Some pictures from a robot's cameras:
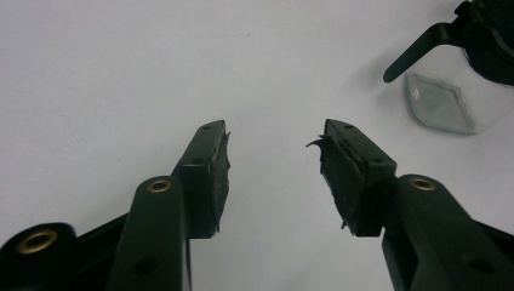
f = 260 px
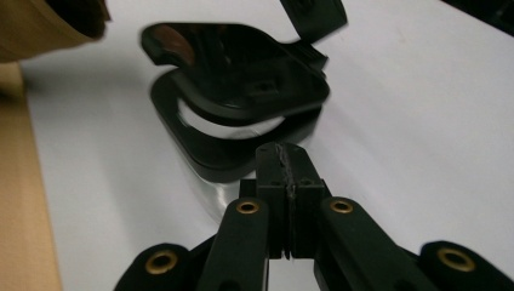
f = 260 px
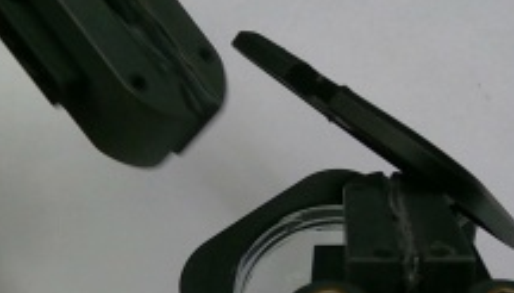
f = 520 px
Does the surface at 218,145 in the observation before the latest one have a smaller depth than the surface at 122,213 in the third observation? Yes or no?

Yes.

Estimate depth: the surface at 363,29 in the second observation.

31.4 cm.

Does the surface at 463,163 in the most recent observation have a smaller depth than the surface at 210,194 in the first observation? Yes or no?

No.

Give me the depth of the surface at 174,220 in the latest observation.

27.8 cm.

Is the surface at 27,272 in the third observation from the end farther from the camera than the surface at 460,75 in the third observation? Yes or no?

No.

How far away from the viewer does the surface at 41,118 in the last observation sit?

35.3 cm.

